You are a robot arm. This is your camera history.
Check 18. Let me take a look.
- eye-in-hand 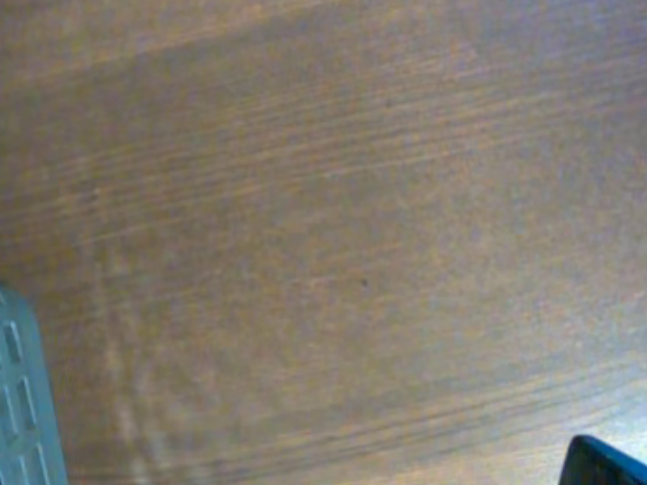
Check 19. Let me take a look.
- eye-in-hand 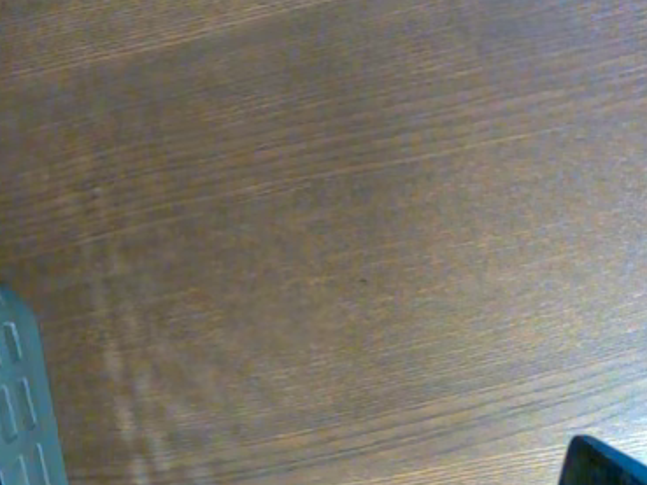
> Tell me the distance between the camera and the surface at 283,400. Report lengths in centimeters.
34.0 cm or so.
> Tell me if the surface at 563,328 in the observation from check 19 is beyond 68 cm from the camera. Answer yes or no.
No.
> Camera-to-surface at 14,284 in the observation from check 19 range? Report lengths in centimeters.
About 35.3 cm from the camera.
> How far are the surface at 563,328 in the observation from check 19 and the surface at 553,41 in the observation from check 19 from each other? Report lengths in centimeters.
Approximately 16.6 cm.
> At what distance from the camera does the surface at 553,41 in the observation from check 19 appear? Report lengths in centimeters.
Roughly 34.4 cm.
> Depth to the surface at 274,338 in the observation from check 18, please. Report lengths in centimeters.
That's 34.3 cm.
